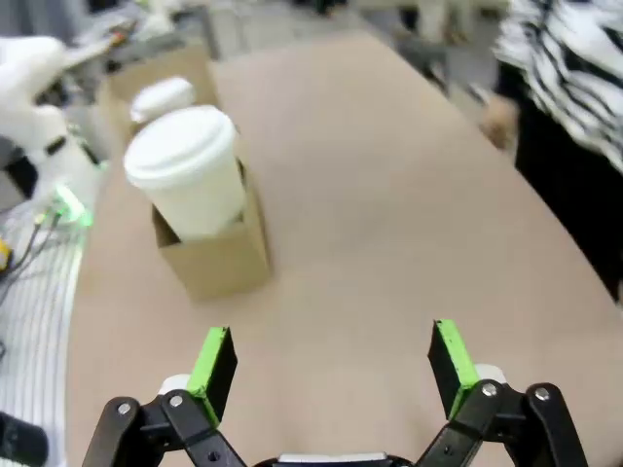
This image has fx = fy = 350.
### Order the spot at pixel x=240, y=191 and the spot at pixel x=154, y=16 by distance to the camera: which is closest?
spot at pixel x=240, y=191

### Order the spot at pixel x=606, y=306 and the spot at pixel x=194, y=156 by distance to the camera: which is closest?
spot at pixel x=194, y=156

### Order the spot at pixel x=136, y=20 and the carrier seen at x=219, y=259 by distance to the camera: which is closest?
carrier seen at x=219, y=259

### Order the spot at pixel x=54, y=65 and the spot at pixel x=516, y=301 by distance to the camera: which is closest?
spot at pixel x=516, y=301

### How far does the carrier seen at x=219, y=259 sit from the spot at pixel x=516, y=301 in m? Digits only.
0.286

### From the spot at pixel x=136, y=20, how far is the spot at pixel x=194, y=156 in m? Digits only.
2.561

